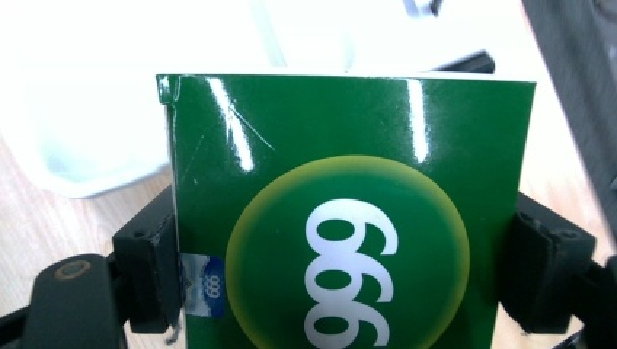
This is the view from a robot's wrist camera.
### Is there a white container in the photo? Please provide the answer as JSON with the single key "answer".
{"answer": "yes"}

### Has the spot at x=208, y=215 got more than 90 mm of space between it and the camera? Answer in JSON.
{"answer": false}

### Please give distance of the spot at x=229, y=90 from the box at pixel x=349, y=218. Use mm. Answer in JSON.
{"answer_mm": 37}

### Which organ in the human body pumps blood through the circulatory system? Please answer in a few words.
The heart

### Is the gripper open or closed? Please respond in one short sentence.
The gripper is open, with its fingers on either side of the green item.

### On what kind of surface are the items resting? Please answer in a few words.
A light wood-grain surface

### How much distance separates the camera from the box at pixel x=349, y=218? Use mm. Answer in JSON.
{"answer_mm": 70}

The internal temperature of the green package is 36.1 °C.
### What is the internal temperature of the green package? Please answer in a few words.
36.1 °C

